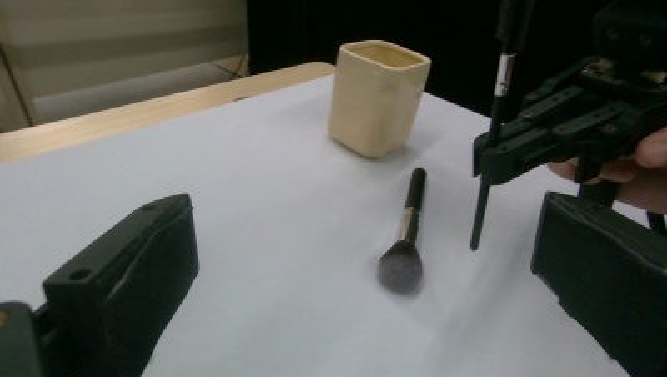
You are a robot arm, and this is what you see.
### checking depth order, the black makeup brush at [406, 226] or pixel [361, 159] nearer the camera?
the black makeup brush at [406, 226]

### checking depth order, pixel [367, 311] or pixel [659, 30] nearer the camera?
pixel [659, 30]

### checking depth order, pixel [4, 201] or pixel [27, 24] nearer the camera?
pixel [4, 201]

